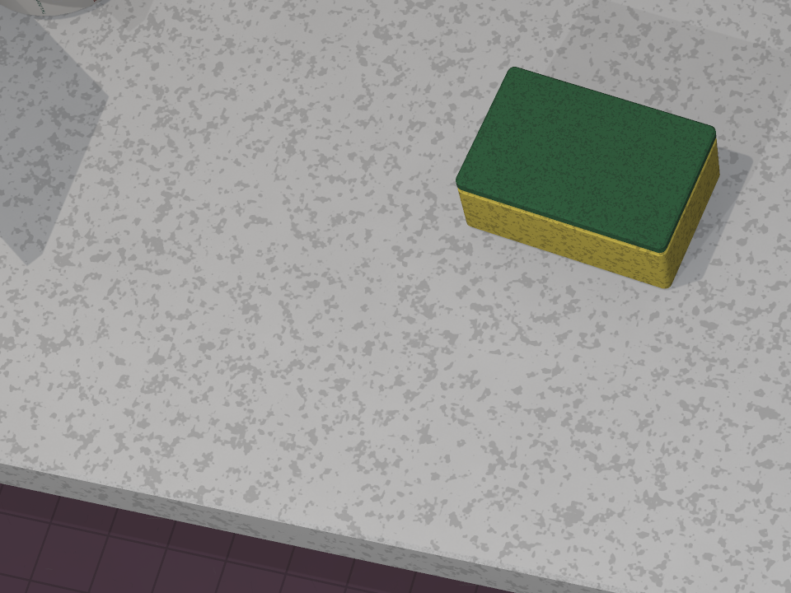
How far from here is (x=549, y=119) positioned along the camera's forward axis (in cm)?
122.3

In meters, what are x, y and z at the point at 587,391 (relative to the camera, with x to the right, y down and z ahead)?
(0.082, 0.041, 1.206)

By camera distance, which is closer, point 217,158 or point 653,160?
point 653,160

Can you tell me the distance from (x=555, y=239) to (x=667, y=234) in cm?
5.7

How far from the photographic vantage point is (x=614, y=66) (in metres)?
1.278

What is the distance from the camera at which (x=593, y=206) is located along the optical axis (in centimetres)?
120.0

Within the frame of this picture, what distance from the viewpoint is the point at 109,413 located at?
123.5 cm

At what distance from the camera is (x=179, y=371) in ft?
4.067

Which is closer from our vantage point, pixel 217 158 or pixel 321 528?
pixel 321 528

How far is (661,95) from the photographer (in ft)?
4.158

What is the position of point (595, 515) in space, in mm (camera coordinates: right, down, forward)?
(84, 92, 1179)

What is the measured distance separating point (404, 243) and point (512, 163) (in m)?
0.068

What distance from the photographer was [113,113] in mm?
1307

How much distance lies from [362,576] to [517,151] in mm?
985

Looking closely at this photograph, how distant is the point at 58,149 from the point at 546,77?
235mm

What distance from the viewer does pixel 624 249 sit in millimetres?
1202

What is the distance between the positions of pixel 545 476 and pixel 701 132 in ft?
0.535

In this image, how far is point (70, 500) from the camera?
7.305 feet

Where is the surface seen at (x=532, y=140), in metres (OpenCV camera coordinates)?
(0.060, -0.068, 1.220)

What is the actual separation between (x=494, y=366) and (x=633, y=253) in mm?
78
